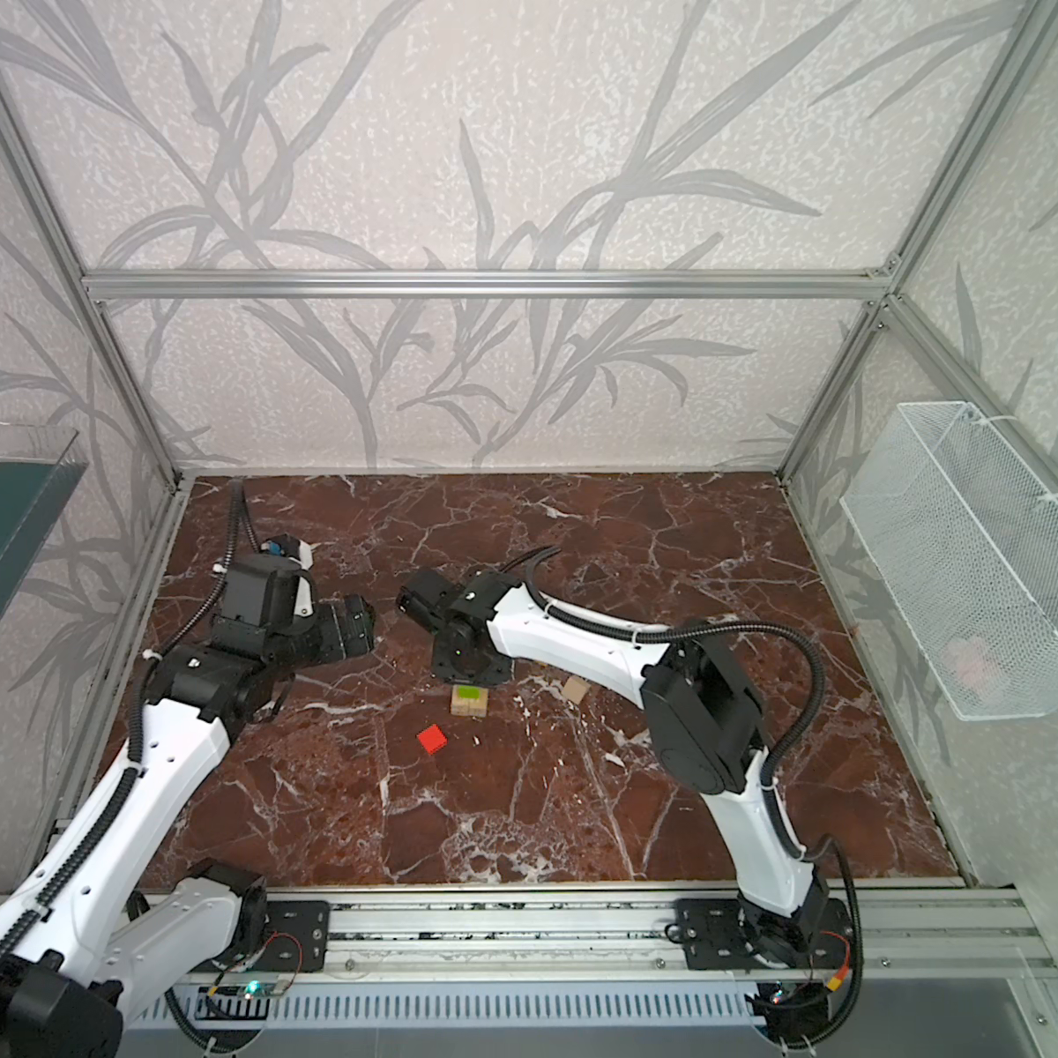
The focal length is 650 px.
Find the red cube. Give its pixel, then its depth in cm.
(432, 737), 90.4 cm
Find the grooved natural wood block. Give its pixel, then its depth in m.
(465, 700), 0.913 m
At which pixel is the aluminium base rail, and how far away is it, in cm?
(517, 932), 76.6 cm
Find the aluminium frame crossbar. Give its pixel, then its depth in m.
(96, 285), 0.956 m
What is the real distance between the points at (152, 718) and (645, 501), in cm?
93.9
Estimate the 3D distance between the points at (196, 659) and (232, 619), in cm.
5.2
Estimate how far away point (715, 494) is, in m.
1.22
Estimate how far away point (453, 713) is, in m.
0.93
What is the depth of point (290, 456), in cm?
126.2
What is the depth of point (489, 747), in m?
0.90
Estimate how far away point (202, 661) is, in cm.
54.1
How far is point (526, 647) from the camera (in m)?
0.63
